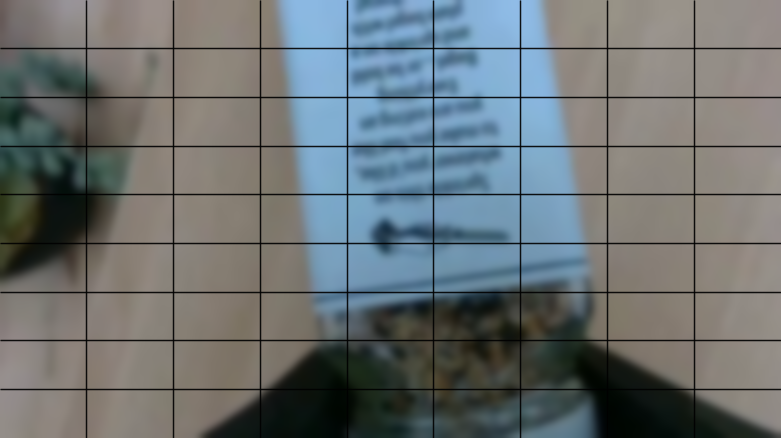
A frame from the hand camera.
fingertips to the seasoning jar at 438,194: 2 in
